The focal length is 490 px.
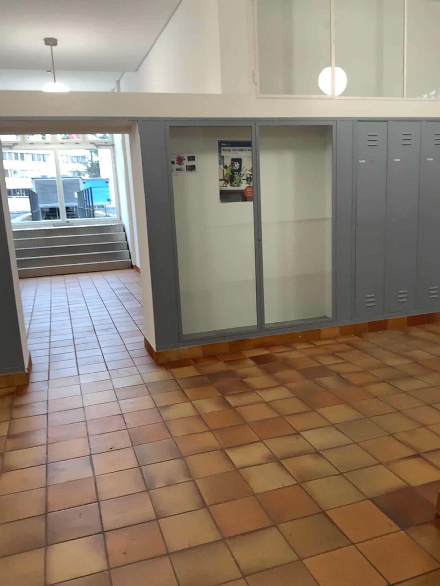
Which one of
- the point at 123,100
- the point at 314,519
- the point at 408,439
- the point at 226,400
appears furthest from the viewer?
the point at 123,100

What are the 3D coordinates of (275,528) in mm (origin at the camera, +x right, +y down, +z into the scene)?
(254, 1103, 2215)

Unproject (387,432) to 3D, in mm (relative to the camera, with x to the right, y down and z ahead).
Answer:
(1041, 905, 3014)

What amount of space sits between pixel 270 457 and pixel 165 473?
1.99 ft

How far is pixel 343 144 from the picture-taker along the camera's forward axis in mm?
4910

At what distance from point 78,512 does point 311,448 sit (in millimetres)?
1339

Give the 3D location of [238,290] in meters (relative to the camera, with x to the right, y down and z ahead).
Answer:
(0.20, 0.04, 4.97)

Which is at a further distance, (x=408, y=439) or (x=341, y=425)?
(x=341, y=425)

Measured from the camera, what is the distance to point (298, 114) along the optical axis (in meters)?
4.57

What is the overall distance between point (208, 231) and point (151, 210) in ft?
2.56

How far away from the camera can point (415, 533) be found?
7.00 feet

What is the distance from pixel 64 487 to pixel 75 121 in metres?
2.86

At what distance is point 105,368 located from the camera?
14.4 ft

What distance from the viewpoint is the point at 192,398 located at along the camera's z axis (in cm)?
369

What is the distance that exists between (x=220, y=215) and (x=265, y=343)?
1367 mm

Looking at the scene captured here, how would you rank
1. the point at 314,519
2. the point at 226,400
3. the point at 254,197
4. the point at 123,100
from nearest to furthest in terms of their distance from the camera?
the point at 314,519 → the point at 226,400 → the point at 123,100 → the point at 254,197

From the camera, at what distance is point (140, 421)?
10.9 feet

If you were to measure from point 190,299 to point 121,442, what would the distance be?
209 cm

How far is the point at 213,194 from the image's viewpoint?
4.87 metres

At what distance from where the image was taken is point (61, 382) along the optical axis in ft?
13.5

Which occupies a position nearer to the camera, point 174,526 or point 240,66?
point 174,526

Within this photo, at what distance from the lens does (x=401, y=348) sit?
14.9 ft

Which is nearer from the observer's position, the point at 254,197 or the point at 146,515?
the point at 146,515
